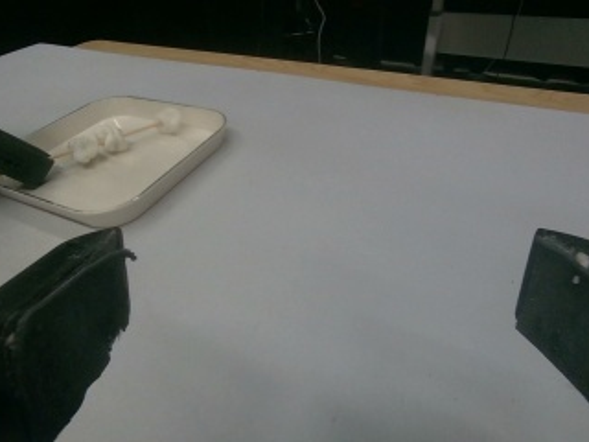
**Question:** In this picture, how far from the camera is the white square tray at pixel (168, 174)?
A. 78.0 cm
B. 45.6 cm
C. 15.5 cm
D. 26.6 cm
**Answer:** D. 26.6 cm

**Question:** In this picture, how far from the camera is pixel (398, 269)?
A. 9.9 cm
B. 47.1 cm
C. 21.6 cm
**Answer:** C. 21.6 cm

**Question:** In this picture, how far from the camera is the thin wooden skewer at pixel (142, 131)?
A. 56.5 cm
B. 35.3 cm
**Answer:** B. 35.3 cm

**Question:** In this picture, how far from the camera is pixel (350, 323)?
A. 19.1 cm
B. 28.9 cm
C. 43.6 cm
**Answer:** A. 19.1 cm

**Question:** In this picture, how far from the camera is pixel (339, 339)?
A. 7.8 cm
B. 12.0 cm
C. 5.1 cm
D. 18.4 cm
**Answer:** D. 18.4 cm

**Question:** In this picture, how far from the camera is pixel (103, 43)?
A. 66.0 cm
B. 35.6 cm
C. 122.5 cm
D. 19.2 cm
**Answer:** A. 66.0 cm

